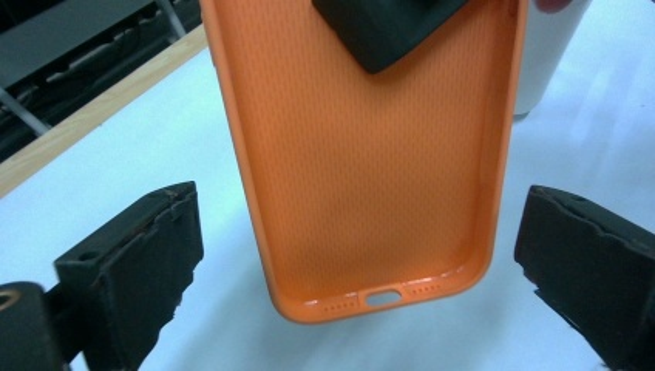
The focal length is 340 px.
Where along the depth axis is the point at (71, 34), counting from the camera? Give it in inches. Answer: 53.8 inches
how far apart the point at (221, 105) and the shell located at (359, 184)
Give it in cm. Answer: 28.0 centimetres
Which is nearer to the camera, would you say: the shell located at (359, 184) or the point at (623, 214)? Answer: The shell located at (359, 184)
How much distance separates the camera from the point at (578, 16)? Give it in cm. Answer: 19.2 centimetres
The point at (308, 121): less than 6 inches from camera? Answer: Yes
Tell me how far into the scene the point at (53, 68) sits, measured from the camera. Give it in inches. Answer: 66.9 inches
